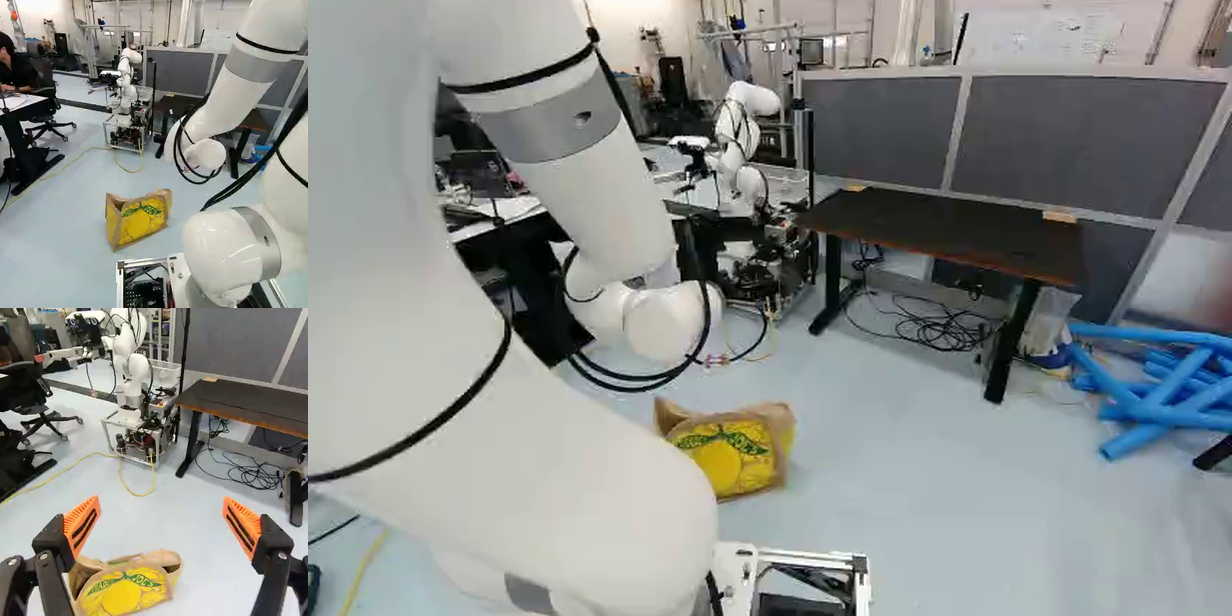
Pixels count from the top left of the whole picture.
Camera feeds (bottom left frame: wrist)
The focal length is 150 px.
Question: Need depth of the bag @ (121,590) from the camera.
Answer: 0.627 m

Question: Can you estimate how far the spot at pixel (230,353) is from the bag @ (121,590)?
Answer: 1.662 m

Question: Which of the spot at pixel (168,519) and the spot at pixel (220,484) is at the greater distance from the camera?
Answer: the spot at pixel (220,484)

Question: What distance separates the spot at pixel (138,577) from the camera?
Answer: 0.617 m

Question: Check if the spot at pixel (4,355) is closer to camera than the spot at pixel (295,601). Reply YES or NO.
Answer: NO

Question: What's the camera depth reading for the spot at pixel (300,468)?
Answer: 1.219 m

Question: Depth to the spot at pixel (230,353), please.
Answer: 1.183 m

